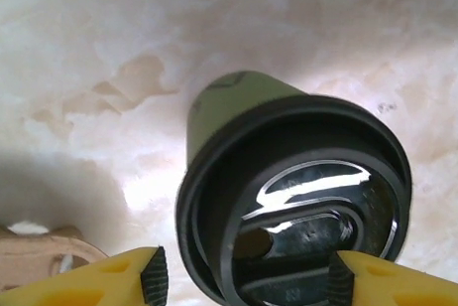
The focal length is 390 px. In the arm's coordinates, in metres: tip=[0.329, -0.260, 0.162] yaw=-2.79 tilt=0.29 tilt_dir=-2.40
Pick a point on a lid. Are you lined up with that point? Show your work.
Lid: at (296, 217)
Where the gripper would land: (226, 213)
Gap right in the picture ≈ 0.024 m
Gap up in the picture ≈ -0.007 m
Picture right, in the arm's axes = (cos(yaw), sin(yaw)) = (cos(-2.79), sin(-2.79)) = (-0.939, -0.344)
Picture up, in the arm's axes = (-sin(yaw), cos(yaw)) = (0.344, -0.939)
Move = gap right × picture right + gap up × picture up = 0.024 × (-0.939, -0.344) + (-0.007) × (0.344, -0.939) = (-0.025, -0.002) m
Goal = tip + move = (0.329, -0.260) + (-0.025, -0.002) = (0.304, -0.262) m
Distance to move = √((-0.025)² + (-0.002)²) = 0.025 m
Lined up (within 0.02 m)? 0.025 ≥ 0.02, so no
